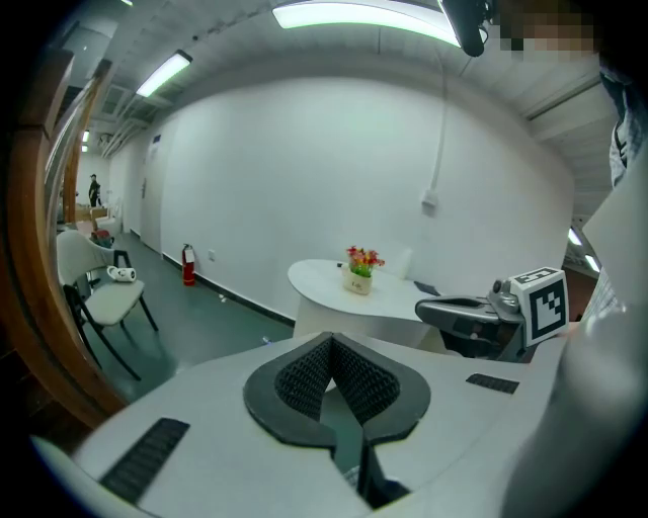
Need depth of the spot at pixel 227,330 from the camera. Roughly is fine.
107 centimeters

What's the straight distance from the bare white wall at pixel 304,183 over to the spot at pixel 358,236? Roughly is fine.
55 centimeters

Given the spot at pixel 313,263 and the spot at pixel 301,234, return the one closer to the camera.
The spot at pixel 313,263

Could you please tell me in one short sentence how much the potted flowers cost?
I'm afraid the photo can't show what the potted flowers cost.

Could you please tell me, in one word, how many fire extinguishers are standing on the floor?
One

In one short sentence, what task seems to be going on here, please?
A gripper seems to be held or moved around a white table, though the exact task isn't clear.

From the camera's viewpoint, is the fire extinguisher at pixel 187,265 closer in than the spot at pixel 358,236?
No

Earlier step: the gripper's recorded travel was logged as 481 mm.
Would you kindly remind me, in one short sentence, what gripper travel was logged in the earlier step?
The logged gripper travel was 481 mm.

